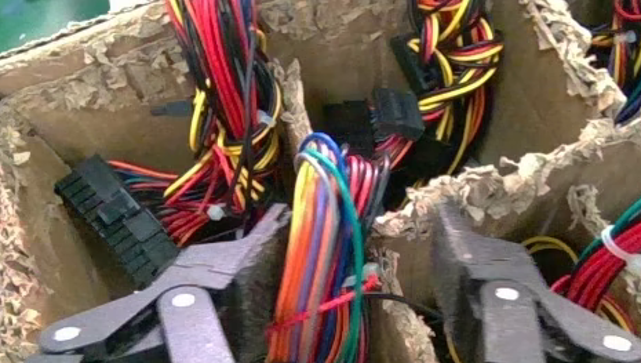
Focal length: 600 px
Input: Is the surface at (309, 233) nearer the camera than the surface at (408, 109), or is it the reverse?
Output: surface at (309, 233)
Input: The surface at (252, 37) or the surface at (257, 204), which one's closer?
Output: surface at (252, 37)
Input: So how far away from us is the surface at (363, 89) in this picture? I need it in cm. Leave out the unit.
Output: 25.5
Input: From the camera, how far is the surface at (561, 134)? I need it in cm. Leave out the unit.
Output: 20.8
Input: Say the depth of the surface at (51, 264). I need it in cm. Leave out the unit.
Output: 19.1
